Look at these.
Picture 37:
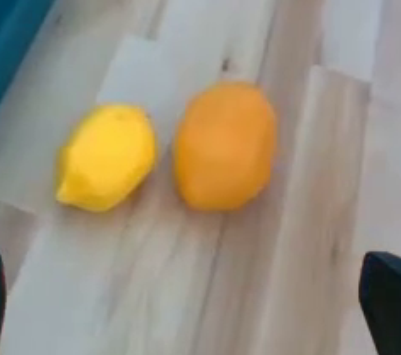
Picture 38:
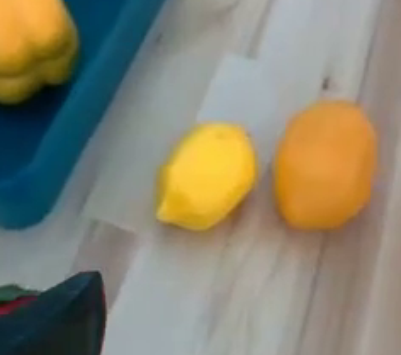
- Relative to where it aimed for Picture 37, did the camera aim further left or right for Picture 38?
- left
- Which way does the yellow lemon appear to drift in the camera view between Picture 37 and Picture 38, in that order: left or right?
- right
